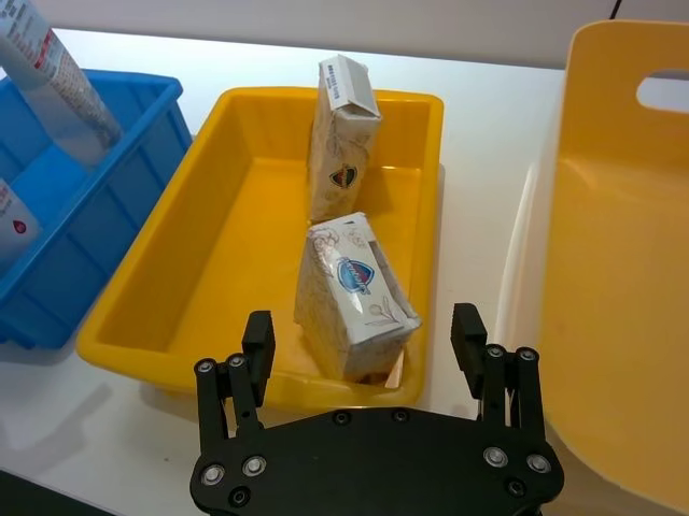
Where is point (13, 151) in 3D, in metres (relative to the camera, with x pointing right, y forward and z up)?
(-0.304, 0.383, 0.097)

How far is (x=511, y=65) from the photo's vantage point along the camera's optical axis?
1.534 ft

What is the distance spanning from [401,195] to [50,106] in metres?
0.273

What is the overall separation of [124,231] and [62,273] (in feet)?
0.199

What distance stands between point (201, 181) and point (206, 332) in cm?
11.0

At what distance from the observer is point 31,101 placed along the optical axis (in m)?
0.301

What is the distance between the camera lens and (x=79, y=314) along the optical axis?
0.995ft

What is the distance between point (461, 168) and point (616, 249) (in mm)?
139

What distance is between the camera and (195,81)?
47.6cm

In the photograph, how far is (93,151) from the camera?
0.344m

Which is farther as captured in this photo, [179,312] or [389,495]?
[179,312]

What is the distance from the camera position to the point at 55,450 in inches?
10.07

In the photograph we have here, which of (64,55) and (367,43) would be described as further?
(367,43)

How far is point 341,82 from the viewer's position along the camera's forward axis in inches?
10.22

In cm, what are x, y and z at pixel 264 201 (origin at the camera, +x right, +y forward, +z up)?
(-7.0, 36.1, 4.8)

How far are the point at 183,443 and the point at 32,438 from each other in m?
0.097

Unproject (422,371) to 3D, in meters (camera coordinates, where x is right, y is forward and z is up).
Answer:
(0.036, 0.200, -0.054)

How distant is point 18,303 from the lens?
0.836 ft

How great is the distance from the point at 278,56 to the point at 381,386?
425 mm

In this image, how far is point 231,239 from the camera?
0.340 m

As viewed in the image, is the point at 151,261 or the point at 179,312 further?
the point at 179,312

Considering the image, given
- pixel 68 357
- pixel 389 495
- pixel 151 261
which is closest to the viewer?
pixel 389 495

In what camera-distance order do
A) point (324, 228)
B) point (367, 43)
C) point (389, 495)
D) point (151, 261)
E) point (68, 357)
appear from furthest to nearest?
point (367, 43), point (68, 357), point (151, 261), point (324, 228), point (389, 495)
